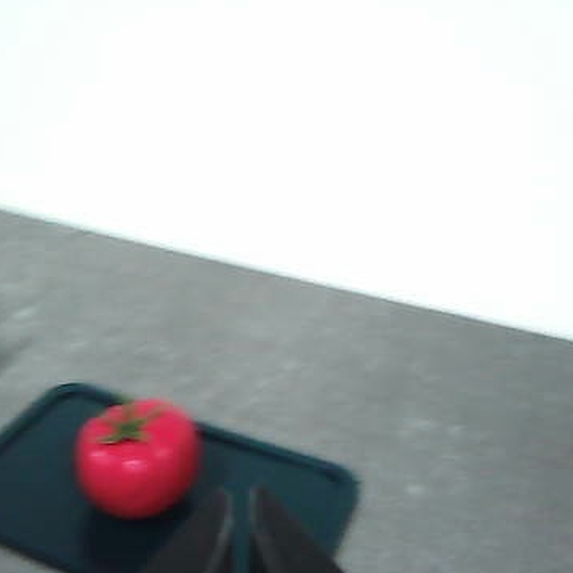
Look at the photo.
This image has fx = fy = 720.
> Across the image, toward the tomato located at (136, 452), which way does the dark tray located at (16, 493) need to go? Left or right?
a: left b: right
b: right
> Is the tomato located at (136, 452) narrow enough to fit between fingers with a 3.5 cm opening?
a: Yes b: No
b: No
